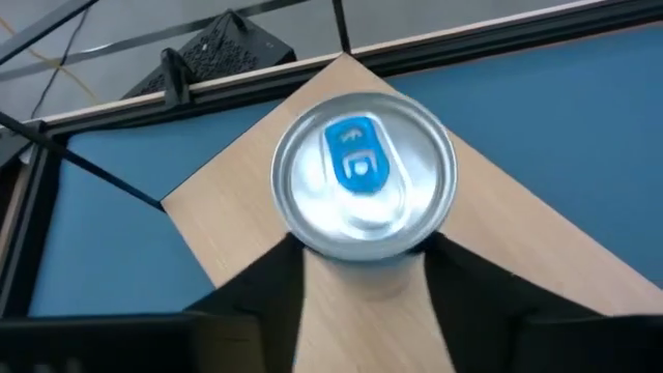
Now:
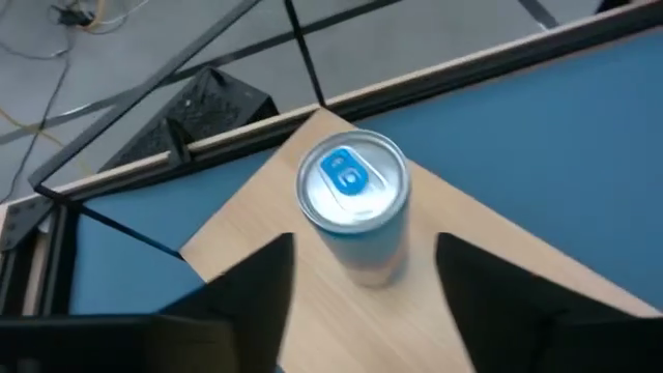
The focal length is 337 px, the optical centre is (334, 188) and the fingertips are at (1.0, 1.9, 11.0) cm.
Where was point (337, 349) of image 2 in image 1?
[329, 342]
